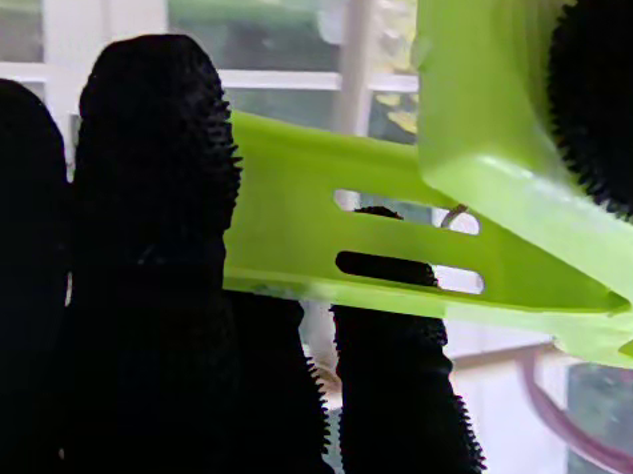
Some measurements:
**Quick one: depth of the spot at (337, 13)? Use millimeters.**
Looks like 566 millimeters.

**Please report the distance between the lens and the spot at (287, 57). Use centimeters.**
Approximately 56.2 centimeters.

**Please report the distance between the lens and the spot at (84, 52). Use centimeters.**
About 53.0 centimeters.

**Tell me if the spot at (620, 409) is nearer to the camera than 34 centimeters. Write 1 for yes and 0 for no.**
0

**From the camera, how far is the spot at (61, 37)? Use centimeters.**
Its depth is about 52.5 centimeters.

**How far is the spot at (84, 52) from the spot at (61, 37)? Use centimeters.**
About 1.8 centimeters, straight-line.

